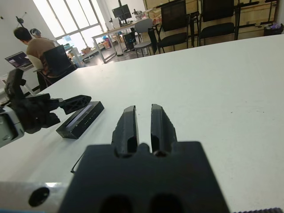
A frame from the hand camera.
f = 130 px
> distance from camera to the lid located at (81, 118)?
Roughly 32.4 cm.
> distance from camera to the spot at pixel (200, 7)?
Roughly 223.3 cm.
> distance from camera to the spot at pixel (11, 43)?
Roughly 274.1 cm.
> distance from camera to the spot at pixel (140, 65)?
Roughly 61.4 cm.
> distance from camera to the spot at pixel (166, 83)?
Roughly 40.0 cm.
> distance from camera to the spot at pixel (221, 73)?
Roughly 35.7 cm.
